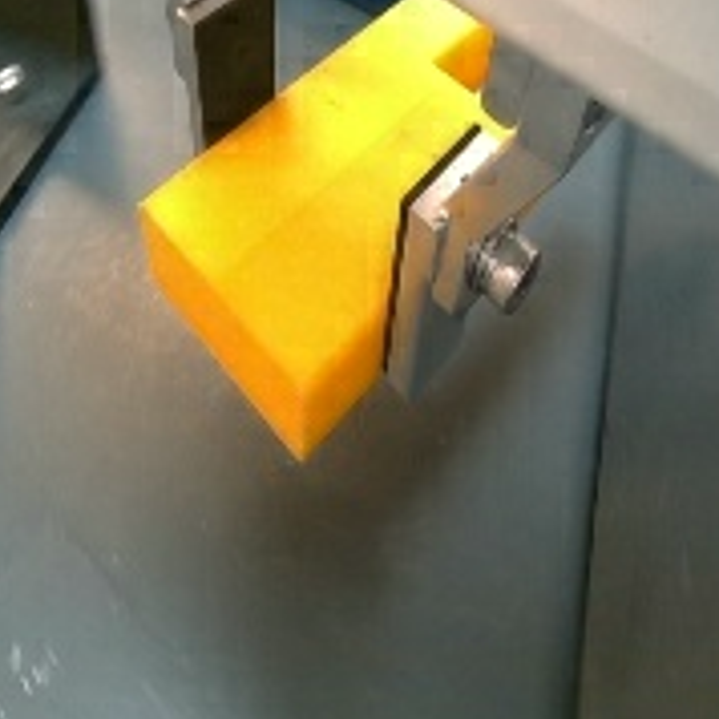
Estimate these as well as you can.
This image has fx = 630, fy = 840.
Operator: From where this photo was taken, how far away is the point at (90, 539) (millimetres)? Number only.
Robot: 166
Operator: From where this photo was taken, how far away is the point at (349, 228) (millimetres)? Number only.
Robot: 142
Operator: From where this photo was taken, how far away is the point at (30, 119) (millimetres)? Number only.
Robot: 228
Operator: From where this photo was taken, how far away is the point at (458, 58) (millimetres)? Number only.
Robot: 183
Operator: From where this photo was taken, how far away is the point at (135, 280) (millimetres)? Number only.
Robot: 208
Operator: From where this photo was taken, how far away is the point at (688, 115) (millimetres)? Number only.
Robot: 66
